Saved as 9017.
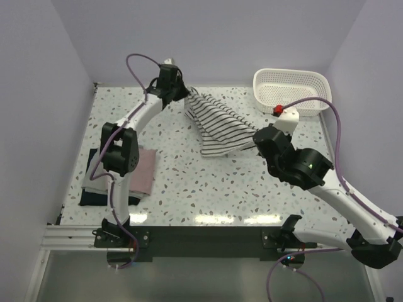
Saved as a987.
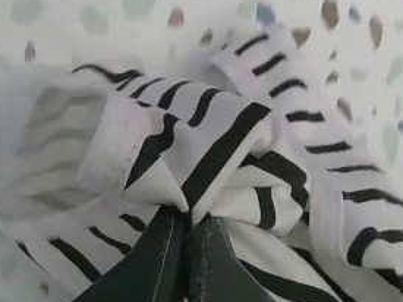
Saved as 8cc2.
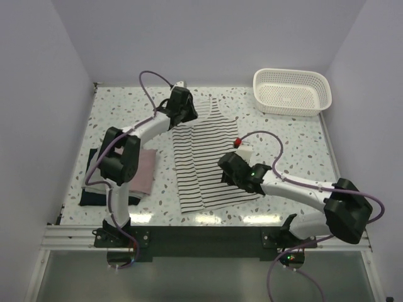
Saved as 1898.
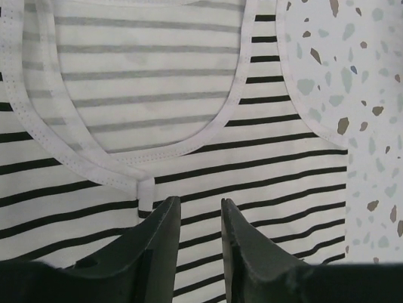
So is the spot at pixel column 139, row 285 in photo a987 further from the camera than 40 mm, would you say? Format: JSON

{"value": true}

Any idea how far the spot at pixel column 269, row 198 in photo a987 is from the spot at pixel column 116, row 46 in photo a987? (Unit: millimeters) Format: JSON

{"value_mm": 151}

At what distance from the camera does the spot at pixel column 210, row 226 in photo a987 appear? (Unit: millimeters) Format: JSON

{"value_mm": 127}

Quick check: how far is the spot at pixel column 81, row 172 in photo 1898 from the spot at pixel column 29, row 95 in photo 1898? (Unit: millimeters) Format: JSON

{"value_mm": 59}

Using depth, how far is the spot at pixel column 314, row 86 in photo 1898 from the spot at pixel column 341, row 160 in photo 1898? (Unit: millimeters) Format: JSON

{"value_mm": 83}

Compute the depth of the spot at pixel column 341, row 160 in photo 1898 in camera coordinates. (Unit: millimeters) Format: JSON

{"value_mm": 300}

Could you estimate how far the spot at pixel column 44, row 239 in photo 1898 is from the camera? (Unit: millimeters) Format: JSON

{"value_mm": 199}

